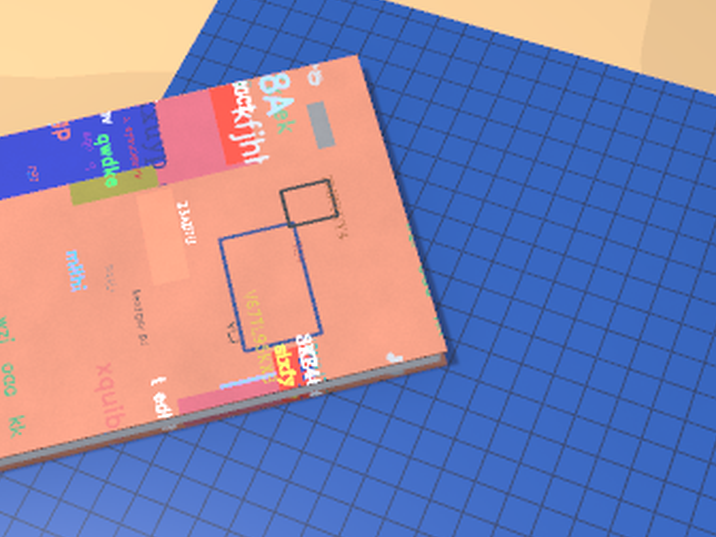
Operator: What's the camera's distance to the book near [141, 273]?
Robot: 18.4 inches
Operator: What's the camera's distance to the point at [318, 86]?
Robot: 19.7 inches
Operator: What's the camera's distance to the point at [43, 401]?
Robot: 17.6 inches
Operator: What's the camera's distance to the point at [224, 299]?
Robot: 18.2 inches
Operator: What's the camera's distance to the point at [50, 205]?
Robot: 19.0 inches
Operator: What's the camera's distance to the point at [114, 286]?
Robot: 18.4 inches
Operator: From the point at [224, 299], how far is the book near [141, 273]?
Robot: 1.2 inches
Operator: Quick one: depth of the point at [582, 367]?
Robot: 18.0 inches
